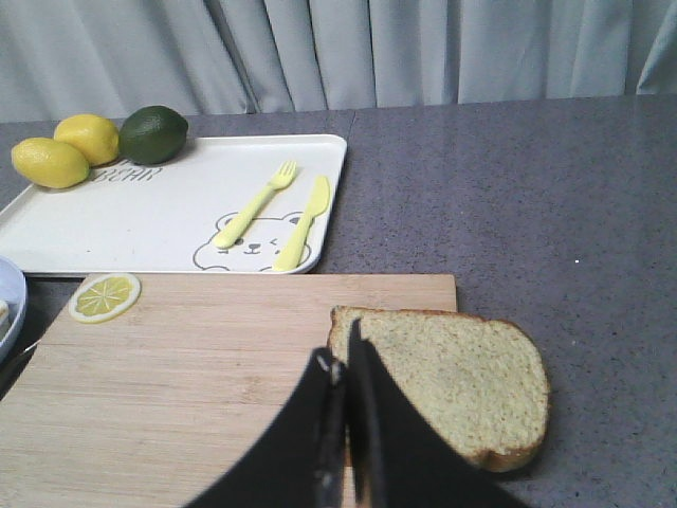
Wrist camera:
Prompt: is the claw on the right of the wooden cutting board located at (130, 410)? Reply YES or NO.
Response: YES

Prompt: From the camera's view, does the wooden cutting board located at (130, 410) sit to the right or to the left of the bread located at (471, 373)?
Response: Left

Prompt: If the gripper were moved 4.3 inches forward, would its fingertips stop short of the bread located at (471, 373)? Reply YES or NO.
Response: YES

